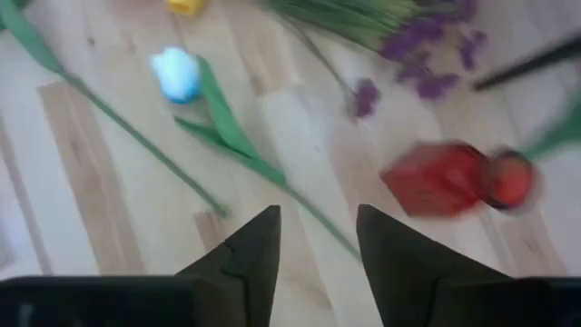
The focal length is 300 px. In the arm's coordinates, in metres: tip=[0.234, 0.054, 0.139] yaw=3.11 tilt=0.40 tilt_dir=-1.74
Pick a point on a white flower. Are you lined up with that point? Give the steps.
White flower: at (174, 64)
Where the gripper would land: (293, 191)
Gap right in the image ≈ -0.097 m
Gap up in the image ≈ 0.103 m
Image right, in the arm's axes = (cos(yaw), sin(yaw)) = (cos(3.11), sin(3.11)) = (-1.000, 0.032)
Image up, in the arm's axes = (-sin(yaw), cos(yaw)) = (-0.032, -1.000)
Move = gap right × image right + gap up × image up = -0.097 × (-1.000, 0.032) + 0.103 × (-0.032, -1.000) = (0.094, -0.106) m
Target = tip + move = (0.234, 0.054) + (0.094, -0.106) = (0.328, -0.052) m
Distance to move = √(0.094² + (-0.106)²) = 0.142 m
Lined up (within 0.02 m)? 0.142 ≥ 0.02, so no
